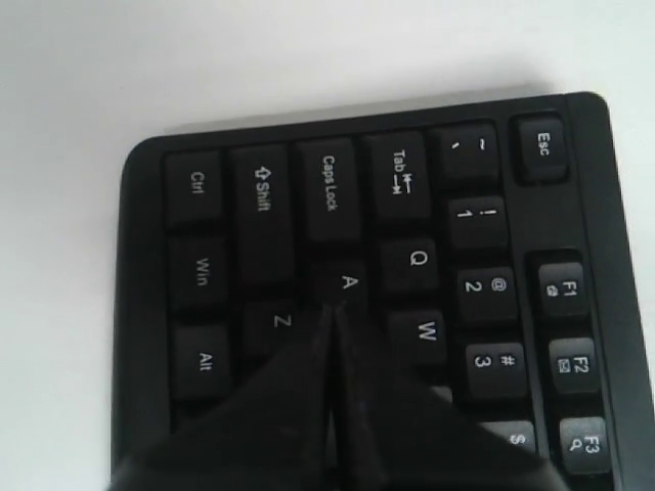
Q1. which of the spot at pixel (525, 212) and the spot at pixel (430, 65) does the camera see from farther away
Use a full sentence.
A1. Seen from the camera, of the spot at pixel (525, 212) and the spot at pixel (430, 65) the further one is the spot at pixel (430, 65).

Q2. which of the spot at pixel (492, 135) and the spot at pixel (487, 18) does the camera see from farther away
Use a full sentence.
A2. Seen from the camera, of the spot at pixel (492, 135) and the spot at pixel (487, 18) the further one is the spot at pixel (487, 18).

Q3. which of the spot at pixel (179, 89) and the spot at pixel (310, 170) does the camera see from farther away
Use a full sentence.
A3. Seen from the camera, of the spot at pixel (179, 89) and the spot at pixel (310, 170) the further one is the spot at pixel (179, 89).

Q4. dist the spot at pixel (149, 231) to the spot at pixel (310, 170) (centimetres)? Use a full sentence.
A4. As the crow flies, the spot at pixel (149, 231) to the spot at pixel (310, 170) is 5.0 centimetres.

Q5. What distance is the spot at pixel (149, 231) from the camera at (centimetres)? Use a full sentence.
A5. From where the picture was taken, the spot at pixel (149, 231) is about 14.5 centimetres away.

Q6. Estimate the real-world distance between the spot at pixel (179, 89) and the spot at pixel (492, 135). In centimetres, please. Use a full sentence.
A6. Measured point to point, the spot at pixel (179, 89) and the spot at pixel (492, 135) are 9.8 centimetres apart.

